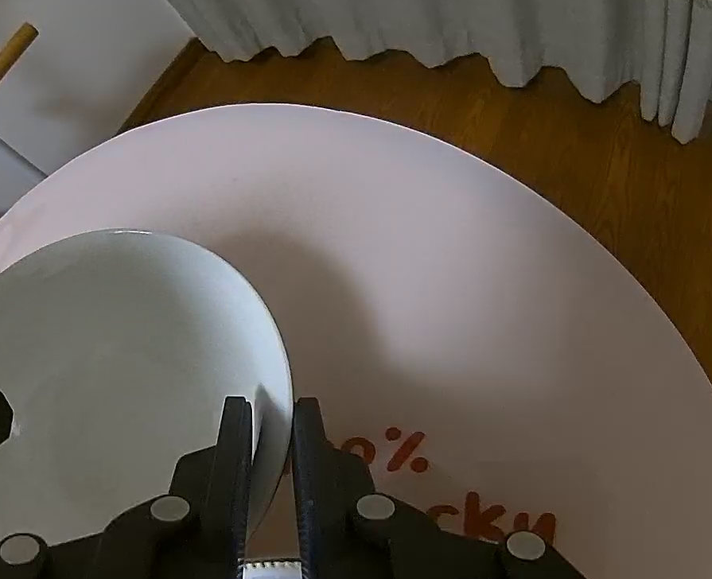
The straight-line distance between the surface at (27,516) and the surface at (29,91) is 1482 millimeters.
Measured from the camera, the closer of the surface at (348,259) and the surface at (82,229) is the surface at (348,259).
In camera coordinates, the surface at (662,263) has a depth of 766 millimeters.
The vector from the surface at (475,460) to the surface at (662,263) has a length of 834 millimeters.
